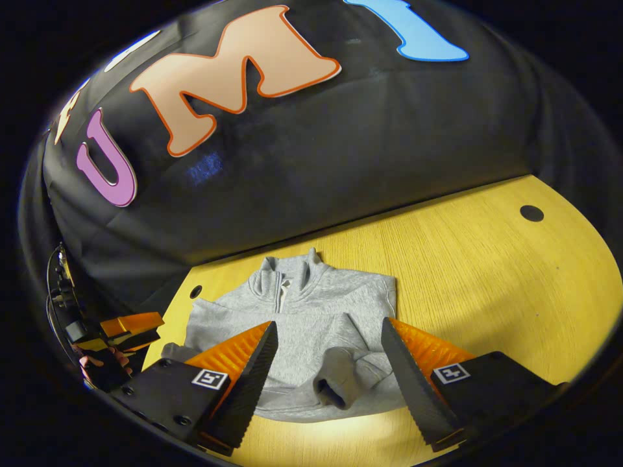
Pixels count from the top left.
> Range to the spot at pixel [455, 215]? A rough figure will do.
About 0.33 meters from the camera.
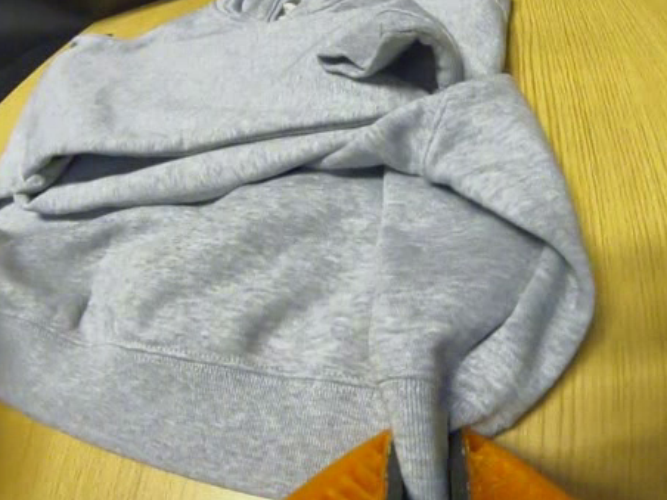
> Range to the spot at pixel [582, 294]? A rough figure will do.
About 0.15 meters from the camera.
